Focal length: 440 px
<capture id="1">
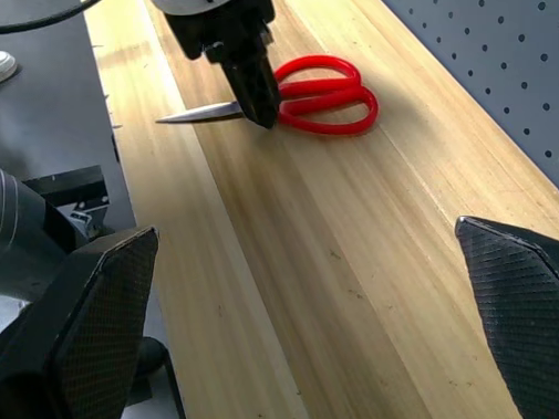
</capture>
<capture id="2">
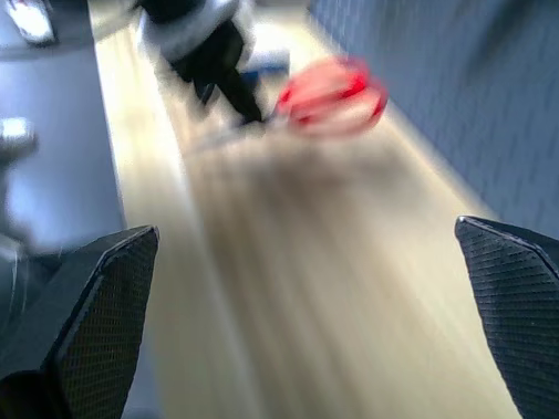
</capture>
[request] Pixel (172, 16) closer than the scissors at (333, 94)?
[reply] yes
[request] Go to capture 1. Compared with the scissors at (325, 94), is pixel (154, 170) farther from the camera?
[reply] no
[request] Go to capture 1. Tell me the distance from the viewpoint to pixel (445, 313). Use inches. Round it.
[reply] I'd say 10 inches.
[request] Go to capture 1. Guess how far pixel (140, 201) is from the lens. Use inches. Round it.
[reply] 10 inches, roughly.
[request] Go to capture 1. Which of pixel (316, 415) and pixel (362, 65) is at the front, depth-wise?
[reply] Pixel (316, 415) is closer.
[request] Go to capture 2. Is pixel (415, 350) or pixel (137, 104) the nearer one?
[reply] Pixel (415, 350) is closer.
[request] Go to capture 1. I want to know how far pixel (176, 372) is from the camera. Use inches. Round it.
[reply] 8 inches.
